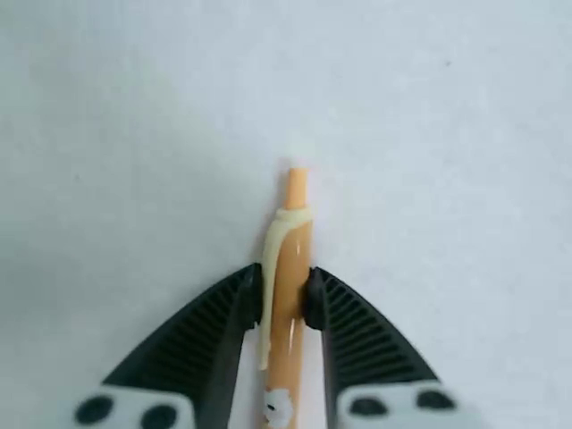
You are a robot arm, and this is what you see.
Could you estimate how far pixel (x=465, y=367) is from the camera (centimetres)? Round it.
The depth is 17 centimetres.
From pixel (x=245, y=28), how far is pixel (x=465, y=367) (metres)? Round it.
Best guess: 0.16 metres.
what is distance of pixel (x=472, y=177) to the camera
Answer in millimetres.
Estimated at 150 millimetres.
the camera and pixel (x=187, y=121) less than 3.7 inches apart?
No.
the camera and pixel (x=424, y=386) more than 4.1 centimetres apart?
Yes.
